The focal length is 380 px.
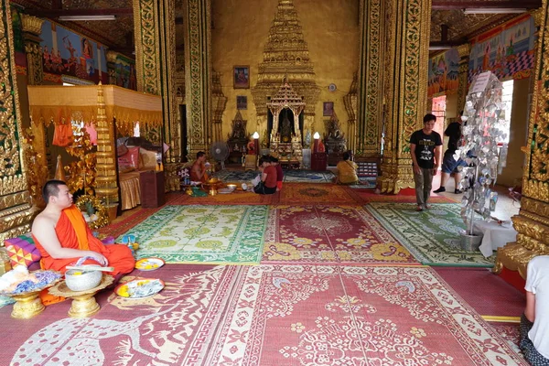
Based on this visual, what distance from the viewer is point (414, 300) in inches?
128

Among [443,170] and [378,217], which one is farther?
[443,170]

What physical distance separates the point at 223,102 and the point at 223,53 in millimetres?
2002

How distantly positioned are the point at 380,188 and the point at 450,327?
19.7 feet

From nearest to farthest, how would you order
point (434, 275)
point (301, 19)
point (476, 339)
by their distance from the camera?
point (476, 339), point (434, 275), point (301, 19)

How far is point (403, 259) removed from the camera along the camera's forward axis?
4.24 m

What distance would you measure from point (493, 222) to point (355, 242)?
1.65m

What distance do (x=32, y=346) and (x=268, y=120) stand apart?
44.7 feet

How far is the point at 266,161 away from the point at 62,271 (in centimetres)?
553

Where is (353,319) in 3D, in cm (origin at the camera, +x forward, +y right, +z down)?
(293, 61, 105)

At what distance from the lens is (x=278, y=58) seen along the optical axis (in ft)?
50.7

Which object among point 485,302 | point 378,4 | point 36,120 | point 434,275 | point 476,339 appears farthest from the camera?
point 378,4

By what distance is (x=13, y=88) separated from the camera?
11.5ft

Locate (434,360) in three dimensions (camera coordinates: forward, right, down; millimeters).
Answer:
(2441, 1025, 1137)

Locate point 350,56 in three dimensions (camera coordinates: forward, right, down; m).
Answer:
(15.52, 3.12, -5.17)

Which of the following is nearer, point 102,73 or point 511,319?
point 511,319

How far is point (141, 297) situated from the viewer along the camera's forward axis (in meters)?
3.26

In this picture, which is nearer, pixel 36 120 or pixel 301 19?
pixel 36 120

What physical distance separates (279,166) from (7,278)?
21.1ft

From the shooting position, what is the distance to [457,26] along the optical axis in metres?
12.0

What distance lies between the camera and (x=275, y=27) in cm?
1536

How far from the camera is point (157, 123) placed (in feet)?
25.3

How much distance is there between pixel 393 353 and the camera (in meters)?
2.51
